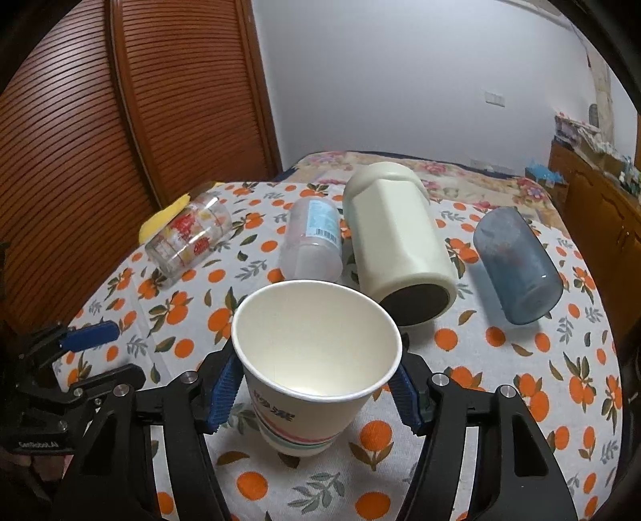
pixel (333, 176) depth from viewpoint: 41.1 inches.
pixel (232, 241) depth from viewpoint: 12.1 inches.
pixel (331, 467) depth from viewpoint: 4.5 inches.
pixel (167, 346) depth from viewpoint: 7.6 inches.
